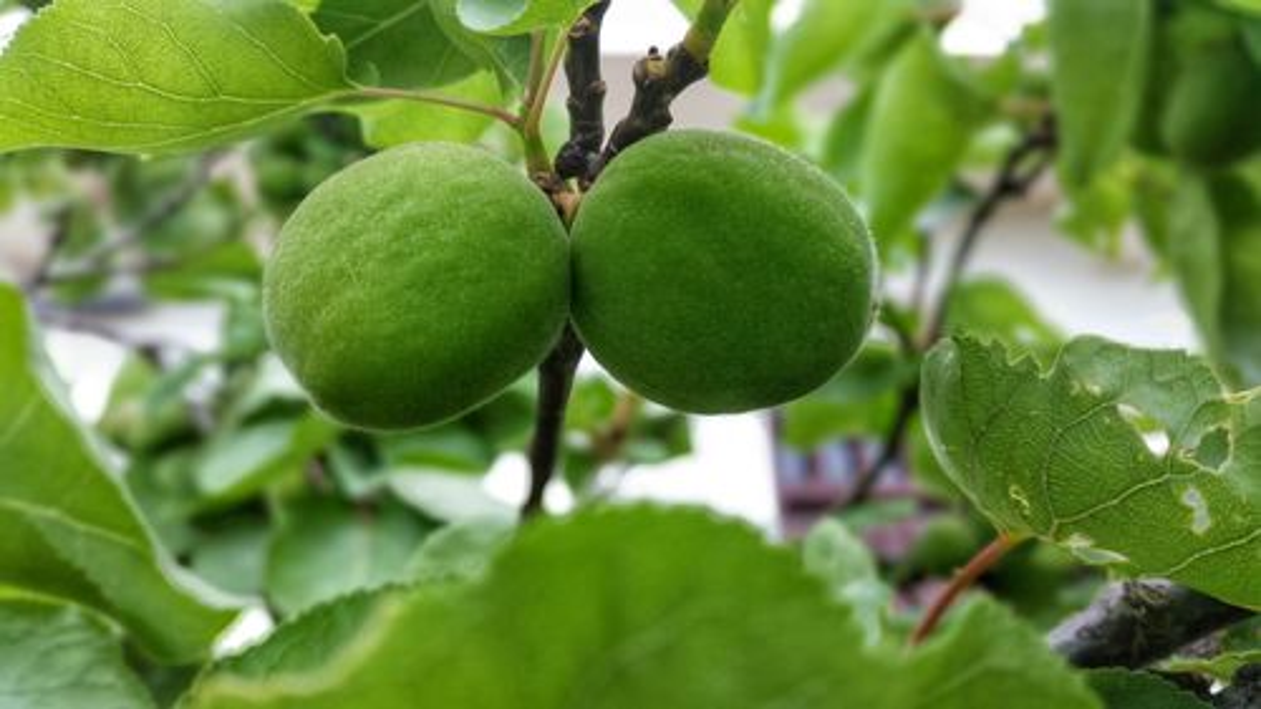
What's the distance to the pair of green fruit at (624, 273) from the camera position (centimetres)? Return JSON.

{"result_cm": 27.6}

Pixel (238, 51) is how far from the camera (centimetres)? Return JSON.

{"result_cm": 29.5}

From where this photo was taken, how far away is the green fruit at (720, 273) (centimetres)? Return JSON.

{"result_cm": 27.3}

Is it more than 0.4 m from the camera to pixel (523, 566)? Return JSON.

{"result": false}

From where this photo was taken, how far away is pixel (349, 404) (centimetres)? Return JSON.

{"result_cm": 27.8}

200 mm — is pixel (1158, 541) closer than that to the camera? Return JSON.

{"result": false}

